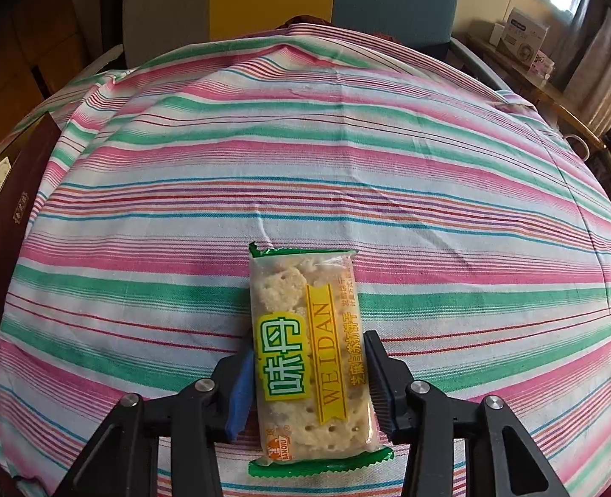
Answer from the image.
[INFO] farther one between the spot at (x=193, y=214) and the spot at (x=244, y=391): spot at (x=193, y=214)
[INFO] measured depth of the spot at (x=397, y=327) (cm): 12.3
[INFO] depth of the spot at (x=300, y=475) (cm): 7.3
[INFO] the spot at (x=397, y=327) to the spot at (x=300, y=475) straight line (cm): 8.5
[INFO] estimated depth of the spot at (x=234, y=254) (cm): 13.8
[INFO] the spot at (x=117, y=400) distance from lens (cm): 9.2
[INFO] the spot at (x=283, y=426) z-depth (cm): 8.2
